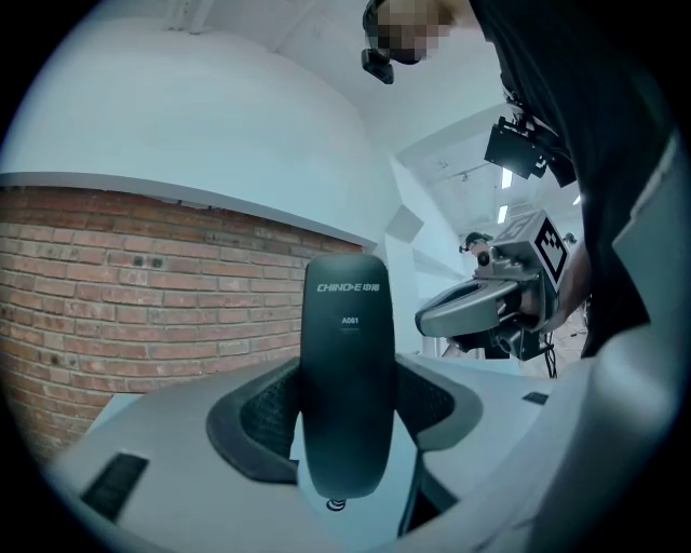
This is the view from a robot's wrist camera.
further back: the surface at [423, 198] or the surface at [320, 262]: The surface at [423, 198].
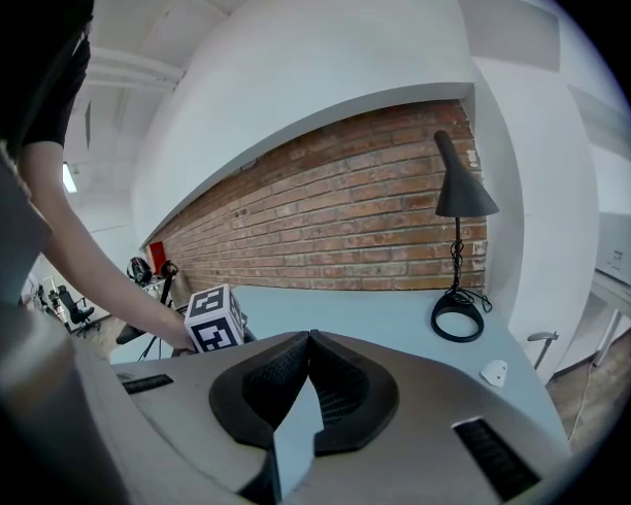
further back: the surface at [250, 337] or the surface at [429, 325]: The surface at [429, 325].
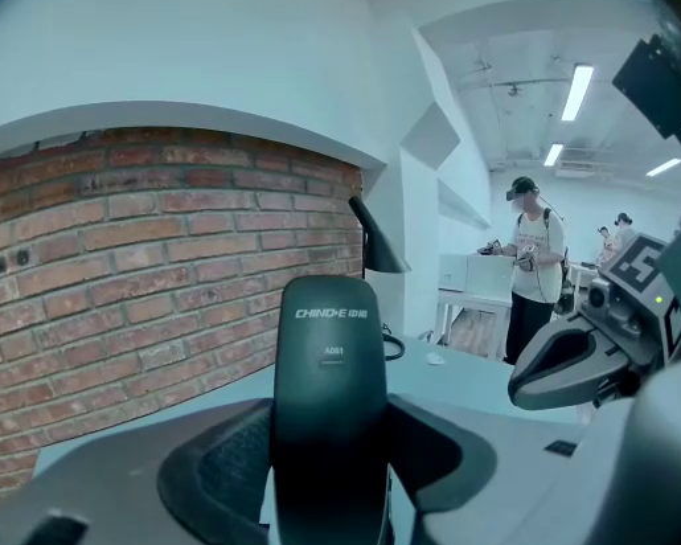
further back: the surface at [314, 293] or the surface at [242, 246]: The surface at [242, 246].
